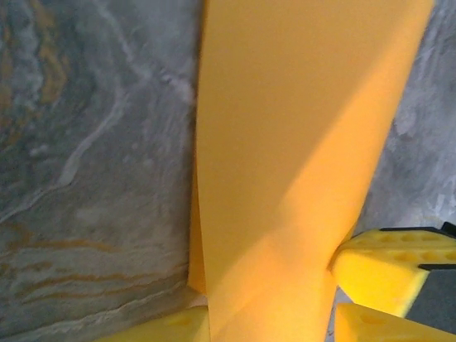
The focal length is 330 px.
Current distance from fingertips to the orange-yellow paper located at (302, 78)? 0.070 m
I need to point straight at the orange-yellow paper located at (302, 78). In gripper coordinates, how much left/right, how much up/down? 0.008 m to the right; 0.063 m up
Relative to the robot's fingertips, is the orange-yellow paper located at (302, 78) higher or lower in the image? higher
